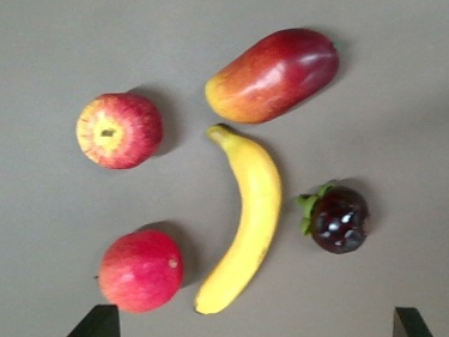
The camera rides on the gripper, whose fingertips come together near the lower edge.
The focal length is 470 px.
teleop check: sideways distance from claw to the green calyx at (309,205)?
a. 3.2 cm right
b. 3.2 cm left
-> a
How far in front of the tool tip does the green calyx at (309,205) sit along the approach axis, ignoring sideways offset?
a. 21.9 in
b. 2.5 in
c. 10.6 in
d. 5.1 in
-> c
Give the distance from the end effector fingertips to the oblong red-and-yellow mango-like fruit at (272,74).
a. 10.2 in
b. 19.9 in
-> a
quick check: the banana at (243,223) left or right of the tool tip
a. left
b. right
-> a
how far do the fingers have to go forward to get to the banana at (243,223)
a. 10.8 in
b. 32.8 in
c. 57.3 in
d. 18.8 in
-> a
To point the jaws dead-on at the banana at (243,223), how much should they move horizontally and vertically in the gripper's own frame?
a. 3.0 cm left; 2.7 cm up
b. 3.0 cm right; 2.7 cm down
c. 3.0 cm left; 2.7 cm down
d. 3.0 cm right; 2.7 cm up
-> c
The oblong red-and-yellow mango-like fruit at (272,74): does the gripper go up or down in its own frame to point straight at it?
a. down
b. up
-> b
